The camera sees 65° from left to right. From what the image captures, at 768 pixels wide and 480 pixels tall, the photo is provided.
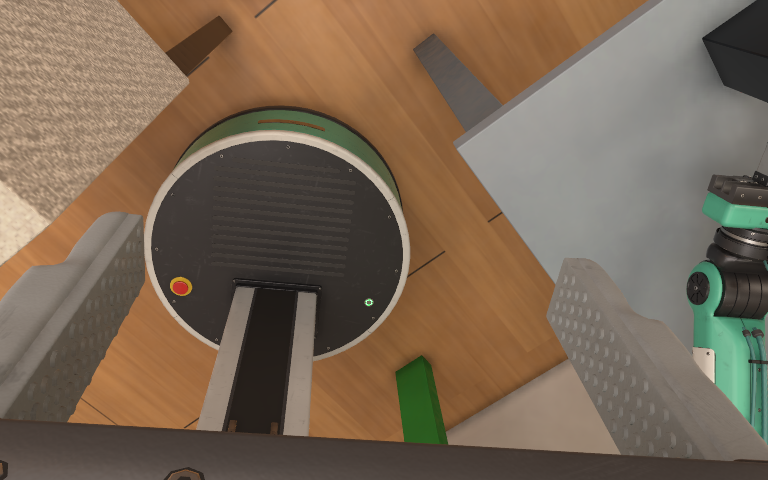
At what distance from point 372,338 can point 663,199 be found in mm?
1105

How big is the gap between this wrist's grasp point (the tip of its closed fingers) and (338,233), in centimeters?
114.7

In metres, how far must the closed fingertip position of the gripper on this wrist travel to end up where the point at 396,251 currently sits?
1.173

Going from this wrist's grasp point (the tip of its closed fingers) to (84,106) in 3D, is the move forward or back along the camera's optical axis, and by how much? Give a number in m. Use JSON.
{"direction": "forward", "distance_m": 0.390}

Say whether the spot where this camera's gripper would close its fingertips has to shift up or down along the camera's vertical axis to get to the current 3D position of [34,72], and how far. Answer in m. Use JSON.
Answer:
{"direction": "up", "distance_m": 0.151}

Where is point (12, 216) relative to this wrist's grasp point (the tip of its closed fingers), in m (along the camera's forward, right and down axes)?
(0.254, -0.249, -0.024)

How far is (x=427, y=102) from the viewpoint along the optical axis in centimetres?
146.6

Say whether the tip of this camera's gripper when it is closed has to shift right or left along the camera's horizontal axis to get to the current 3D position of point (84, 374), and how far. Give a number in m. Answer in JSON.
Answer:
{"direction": "left", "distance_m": 0.053}

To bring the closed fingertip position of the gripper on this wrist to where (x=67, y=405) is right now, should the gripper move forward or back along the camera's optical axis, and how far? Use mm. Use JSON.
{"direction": "back", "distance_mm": 51}

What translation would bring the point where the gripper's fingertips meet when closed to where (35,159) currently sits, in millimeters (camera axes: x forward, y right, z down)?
(286, -251, -67)

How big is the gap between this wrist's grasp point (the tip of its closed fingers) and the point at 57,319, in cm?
7.6

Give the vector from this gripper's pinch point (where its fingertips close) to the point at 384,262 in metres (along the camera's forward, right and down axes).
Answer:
(1.183, 0.008, 0.042)

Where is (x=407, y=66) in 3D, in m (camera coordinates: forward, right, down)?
(1.424, 0.055, -0.406)

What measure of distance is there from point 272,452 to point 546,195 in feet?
2.451

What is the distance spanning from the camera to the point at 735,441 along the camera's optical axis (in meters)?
0.106

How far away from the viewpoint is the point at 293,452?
0.073 metres

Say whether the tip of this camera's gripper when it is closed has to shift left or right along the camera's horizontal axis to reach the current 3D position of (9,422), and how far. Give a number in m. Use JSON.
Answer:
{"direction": "left", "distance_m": 0.037}

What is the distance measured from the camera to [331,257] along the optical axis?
4.366 feet

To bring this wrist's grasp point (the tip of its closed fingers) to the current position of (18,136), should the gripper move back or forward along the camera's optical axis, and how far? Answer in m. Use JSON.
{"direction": "forward", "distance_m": 0.285}

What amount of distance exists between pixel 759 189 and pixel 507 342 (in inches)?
47.53
